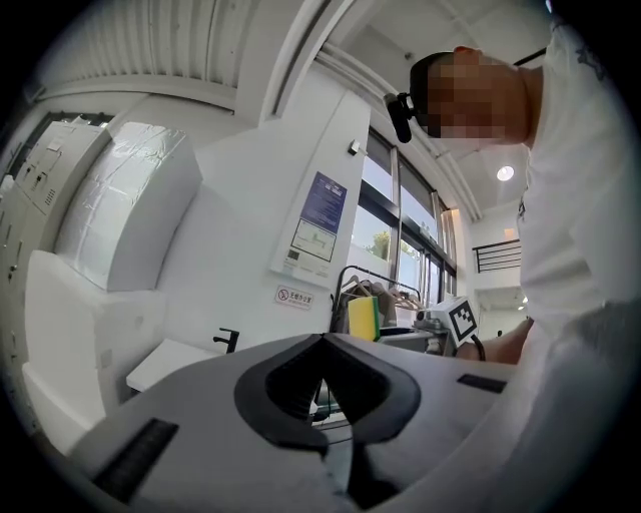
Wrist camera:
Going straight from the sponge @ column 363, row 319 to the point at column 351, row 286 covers 101 cm.
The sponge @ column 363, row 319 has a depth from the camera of 21 cm.
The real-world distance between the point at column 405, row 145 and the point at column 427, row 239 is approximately 214 cm.
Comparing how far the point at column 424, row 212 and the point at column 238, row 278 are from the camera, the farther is the point at column 424, row 212.
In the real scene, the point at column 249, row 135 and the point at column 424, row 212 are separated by 341 cm, point to point.
